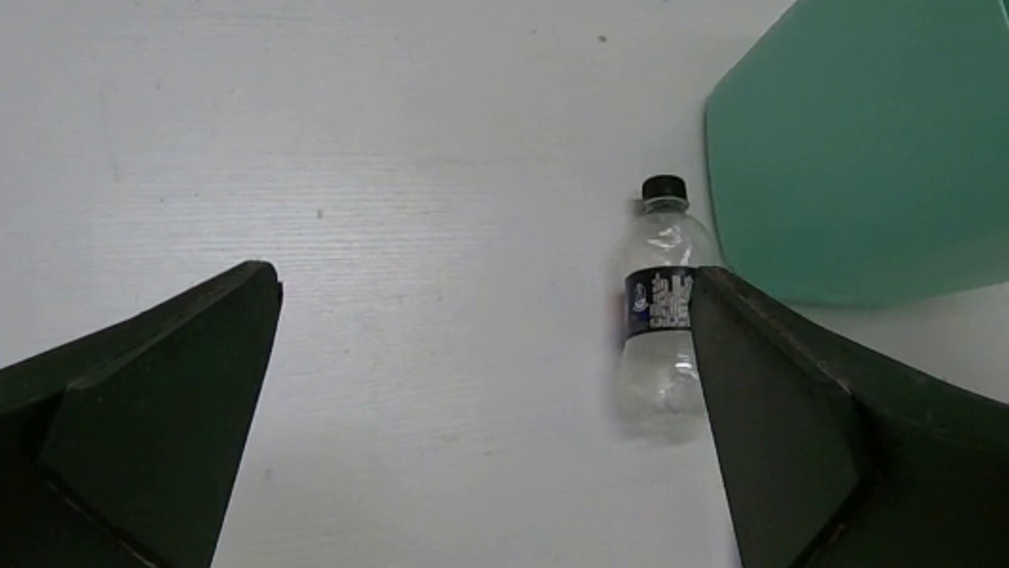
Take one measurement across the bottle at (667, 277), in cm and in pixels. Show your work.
True span: about 16.8 cm
Opposite edges: (656, 436), (674, 177)
Span in pixels = sqrt((674 - 656)^2 + (436 - 177)^2) = 260 px
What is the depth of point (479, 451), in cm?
43.8
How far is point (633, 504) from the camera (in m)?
0.453
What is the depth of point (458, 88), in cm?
51.5
